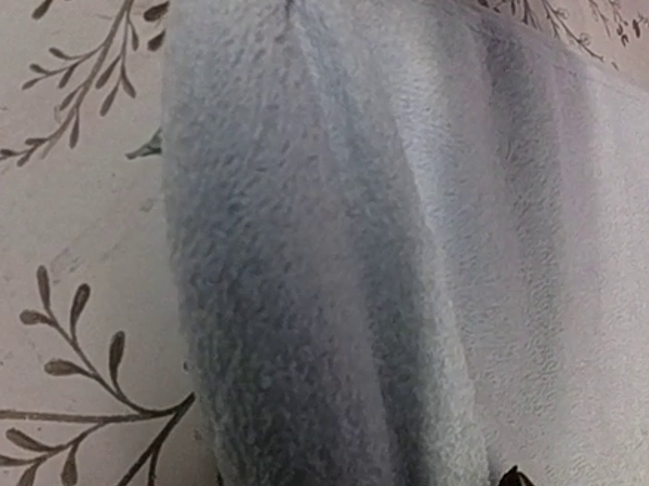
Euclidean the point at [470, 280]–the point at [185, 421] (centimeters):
8
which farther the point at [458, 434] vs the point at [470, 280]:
point at [470, 280]
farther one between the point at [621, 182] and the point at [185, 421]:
point at [621, 182]
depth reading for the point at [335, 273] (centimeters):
8
